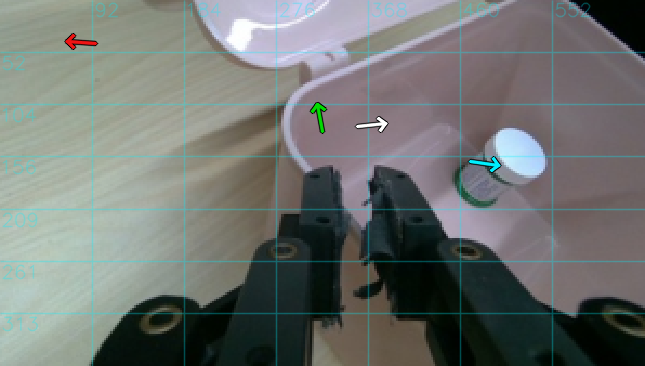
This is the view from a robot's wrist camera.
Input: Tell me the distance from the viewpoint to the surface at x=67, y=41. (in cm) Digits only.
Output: 26.7
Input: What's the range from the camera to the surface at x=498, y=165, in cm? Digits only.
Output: 23.3
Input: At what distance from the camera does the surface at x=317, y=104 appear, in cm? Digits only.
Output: 14.6
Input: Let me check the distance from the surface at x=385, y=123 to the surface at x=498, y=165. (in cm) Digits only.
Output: 8.2
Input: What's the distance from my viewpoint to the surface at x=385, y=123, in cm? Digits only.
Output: 22.5
